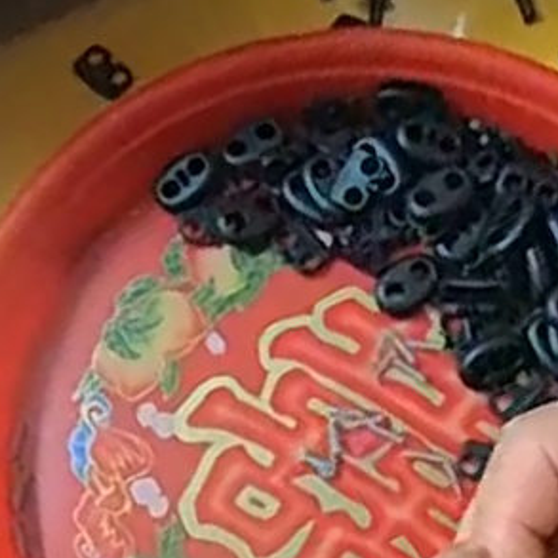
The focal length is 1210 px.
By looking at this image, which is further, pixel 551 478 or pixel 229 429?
pixel 229 429

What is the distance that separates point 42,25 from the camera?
406 millimetres

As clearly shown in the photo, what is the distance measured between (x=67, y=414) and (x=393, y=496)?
0.10 meters

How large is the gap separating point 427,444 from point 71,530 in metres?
0.11

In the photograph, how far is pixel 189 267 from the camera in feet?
1.20

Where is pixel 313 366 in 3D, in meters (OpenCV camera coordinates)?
(0.010, 0.026, 0.355)

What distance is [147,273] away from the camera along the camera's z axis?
36.7 cm

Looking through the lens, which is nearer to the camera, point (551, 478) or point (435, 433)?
point (551, 478)

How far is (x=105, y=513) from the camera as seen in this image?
1.136 ft

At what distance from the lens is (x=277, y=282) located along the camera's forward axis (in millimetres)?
363

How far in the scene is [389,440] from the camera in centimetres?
34.8

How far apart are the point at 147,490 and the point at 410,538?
3.03 inches

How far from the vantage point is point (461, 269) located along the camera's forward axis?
0.35 m

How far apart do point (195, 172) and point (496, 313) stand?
0.327 ft

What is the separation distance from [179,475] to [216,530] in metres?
0.02

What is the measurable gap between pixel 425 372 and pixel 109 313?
0.316 feet

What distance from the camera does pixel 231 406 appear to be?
0.35 m

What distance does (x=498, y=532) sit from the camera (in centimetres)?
25.1

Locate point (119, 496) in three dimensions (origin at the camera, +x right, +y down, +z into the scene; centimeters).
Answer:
(-4.6, 6.3, 34.8)

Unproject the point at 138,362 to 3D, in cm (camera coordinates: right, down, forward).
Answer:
(-4.2, 2.5, 35.9)
